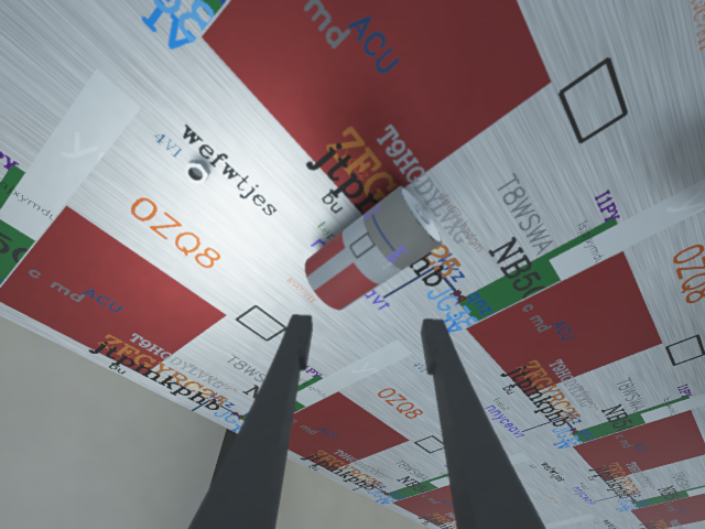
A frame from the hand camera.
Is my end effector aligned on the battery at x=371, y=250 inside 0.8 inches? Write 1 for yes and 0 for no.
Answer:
1
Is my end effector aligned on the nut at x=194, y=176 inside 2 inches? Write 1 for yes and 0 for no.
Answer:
0
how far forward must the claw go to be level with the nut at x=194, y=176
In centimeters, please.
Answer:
approximately 6.1 centimeters
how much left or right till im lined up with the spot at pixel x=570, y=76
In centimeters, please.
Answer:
8.1 centimeters to the right
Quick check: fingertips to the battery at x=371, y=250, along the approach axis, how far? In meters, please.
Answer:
approximately 0.035 meters
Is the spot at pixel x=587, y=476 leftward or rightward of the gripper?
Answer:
right
